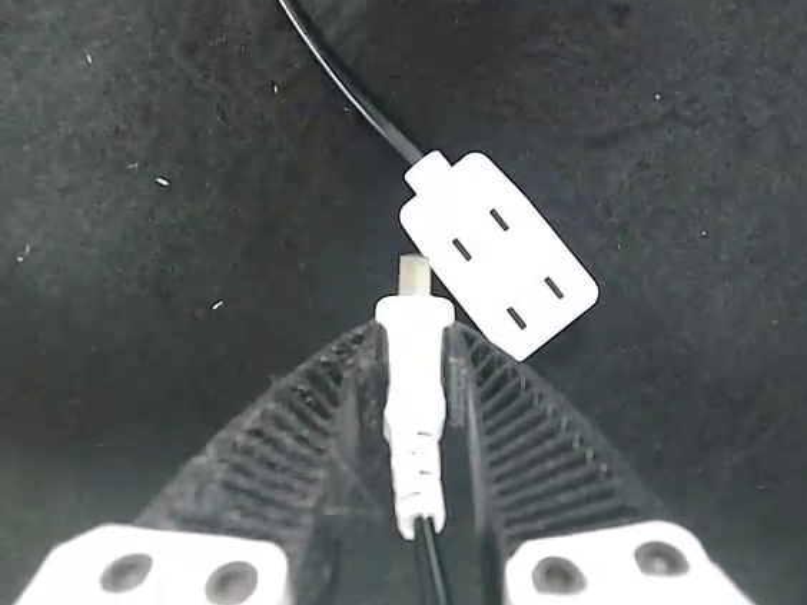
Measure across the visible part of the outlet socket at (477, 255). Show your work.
Real span ≈ 3.0 cm
Opposite edges: (443, 284), (535, 209)
Span in the image = √((535 − 443)² + (284 − 209)²) = 119 px
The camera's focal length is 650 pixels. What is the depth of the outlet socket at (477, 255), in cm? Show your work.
Distance from the camera = focal length × real span ÷ span in the image = 650 × 3.0 ÷ 119 = 16.4 cm
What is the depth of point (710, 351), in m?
0.179
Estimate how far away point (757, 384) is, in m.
0.179
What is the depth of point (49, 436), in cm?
18.0
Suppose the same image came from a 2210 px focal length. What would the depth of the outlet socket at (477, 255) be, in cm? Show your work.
Distance from the camera = focal length × real span ÷ span in the image = 2210 × 3.0 ÷ 119 = 55.7 cm
